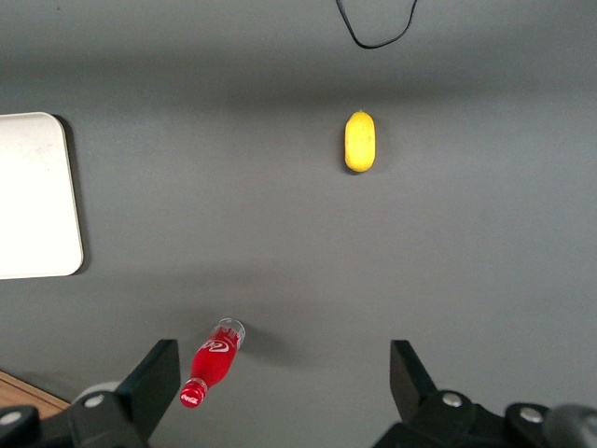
What is the depth value of the point at (287,429)? It's about 63.1 cm away.
Tell me which of the point at (344,133) and the point at (328,412) is more distant from the lens. The farther one is the point at (328,412).
What's the distance to the point at (265,254) from the camera position? 58.9 cm from the camera.
camera to the point at (290,238) distance pls 58.4 cm, roughly.
Is distance camera to the point at (164,37) smaller than 100 cm? Reply YES or NO. YES
Is the point at (129,146) out past 120 cm from the camera? Reply YES or NO. NO
